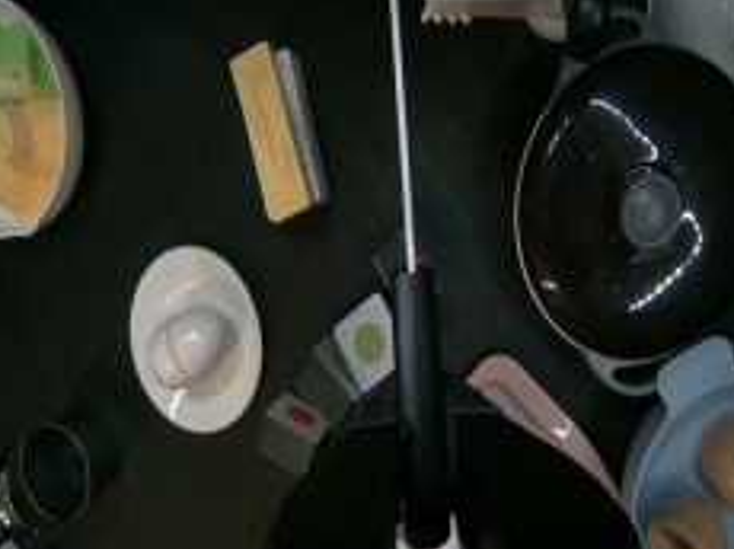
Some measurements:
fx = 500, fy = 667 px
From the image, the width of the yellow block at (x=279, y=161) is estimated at 2.5 cm.
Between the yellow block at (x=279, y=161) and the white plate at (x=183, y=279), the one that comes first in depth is the yellow block.
